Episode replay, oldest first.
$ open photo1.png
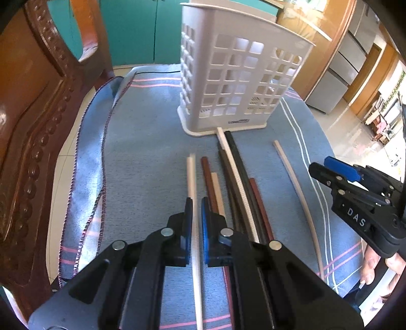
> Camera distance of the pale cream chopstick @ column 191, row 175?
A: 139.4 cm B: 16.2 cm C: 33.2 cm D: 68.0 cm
B
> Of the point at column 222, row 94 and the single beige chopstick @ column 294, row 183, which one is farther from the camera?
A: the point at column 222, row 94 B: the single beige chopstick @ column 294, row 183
B
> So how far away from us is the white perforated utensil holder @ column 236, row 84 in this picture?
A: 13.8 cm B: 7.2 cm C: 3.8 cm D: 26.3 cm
A
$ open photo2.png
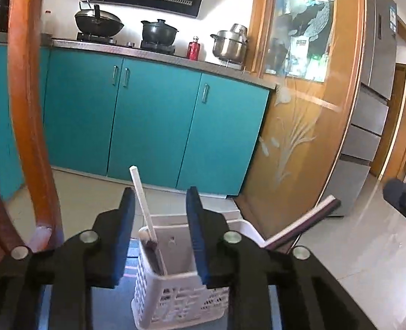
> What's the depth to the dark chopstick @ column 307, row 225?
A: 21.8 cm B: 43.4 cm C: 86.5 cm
A
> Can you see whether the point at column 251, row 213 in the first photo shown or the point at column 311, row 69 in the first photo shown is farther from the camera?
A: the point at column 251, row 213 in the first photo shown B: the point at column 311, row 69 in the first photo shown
B
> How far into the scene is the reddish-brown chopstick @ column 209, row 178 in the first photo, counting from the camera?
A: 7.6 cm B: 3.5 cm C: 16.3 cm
C
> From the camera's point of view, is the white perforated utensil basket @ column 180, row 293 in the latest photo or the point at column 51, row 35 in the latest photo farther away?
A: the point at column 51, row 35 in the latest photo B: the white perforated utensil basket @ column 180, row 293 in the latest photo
A
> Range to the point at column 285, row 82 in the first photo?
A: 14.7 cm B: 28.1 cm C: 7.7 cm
A
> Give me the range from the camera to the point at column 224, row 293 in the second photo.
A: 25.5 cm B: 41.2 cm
A
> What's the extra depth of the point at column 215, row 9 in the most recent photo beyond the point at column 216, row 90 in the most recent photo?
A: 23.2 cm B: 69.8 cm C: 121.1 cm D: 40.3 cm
A
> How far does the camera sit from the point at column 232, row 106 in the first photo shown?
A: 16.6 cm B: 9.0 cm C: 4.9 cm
A
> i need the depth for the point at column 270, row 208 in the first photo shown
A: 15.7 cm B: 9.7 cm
A
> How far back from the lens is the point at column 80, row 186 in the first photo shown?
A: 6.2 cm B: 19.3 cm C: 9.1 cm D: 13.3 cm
D
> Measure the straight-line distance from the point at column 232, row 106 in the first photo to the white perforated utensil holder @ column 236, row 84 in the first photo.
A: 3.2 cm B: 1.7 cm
A
